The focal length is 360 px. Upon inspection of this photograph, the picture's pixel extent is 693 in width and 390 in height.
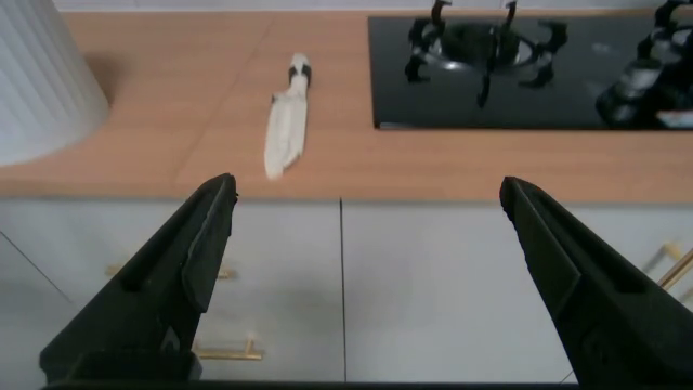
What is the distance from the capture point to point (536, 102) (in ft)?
1.441

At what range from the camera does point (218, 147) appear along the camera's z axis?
1.225 feet

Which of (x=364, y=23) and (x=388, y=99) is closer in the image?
(x=388, y=99)

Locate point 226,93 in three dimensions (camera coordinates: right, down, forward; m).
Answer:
(-0.151, -0.129, 0.455)

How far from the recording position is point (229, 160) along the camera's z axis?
0.357 meters

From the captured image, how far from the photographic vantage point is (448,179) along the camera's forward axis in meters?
0.351

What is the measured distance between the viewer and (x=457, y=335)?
0.620 meters

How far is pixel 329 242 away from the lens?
1.465 feet

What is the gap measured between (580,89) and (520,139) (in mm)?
161

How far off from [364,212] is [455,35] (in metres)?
0.349

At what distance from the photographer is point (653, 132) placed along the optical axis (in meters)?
0.391

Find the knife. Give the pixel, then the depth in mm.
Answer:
[288,115], 390 mm

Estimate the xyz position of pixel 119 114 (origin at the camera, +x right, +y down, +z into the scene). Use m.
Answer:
(-0.269, -0.096, 0.422)

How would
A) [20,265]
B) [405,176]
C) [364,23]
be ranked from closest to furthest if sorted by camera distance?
1. [405,176]
2. [20,265]
3. [364,23]

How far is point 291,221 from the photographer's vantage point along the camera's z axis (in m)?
0.411

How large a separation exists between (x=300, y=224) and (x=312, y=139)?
10.2 centimetres

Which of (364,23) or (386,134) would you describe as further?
(364,23)

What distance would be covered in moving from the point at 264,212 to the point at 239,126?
102 millimetres
